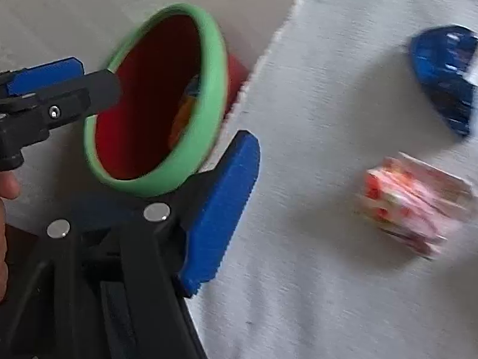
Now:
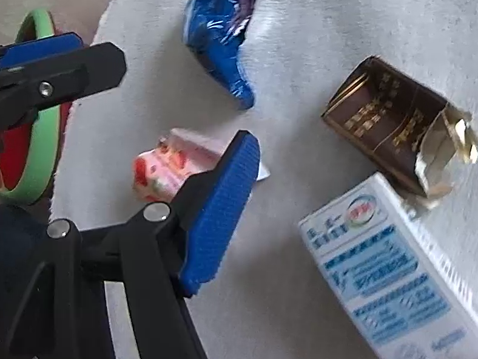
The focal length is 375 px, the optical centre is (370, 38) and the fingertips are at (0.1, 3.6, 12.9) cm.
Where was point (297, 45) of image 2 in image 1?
out of view
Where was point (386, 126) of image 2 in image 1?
out of view
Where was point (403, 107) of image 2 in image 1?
out of view
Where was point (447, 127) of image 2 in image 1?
out of view
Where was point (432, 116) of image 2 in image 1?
out of view
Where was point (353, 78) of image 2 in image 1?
out of view
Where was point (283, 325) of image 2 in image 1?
[472, 317]
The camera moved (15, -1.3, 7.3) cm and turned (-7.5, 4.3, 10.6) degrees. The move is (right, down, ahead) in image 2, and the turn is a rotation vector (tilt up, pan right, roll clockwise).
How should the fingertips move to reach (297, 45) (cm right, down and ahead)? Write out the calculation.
Match in image 1: out of view, so can't triangulate
Estimated depth ~ 25.8 cm
Right of the camera = (x - centre x) * depth / focal length = (297 - 370) * 25.8 / 375 = -5.0 cm
Down from the camera = (y - centre y) * depth / focal length = (45 - 38) * 25.8 / 375 = 0.5 cm
Offset = (right, down, depth) - fingertips = (-5.0, 0.5, 25.8) - (0.1, 3.6, 12.9) = (-5.1, -3.1, 12.9) cm
Would the fingertips close on that exact spot? no
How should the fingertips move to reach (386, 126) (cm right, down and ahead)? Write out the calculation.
Match in image 1: out of view, so can't triangulate
Estimated depth ~ 20.0 cm
Right of the camera = (x - centre x) * depth / focal length = (386 - 370) * 20.0 / 375 = 0.9 cm
Down from the camera = (y - centre y) * depth / focal length = (126 - 38) * 20.0 / 375 = 4.7 cm
Offset = (right, down, depth) - fingertips = (0.9, 4.7, 20.0) - (0.1, 3.6, 12.9) = (0.8, 1.1, 7.1) cm
Would the fingertips close on that exact spot? no
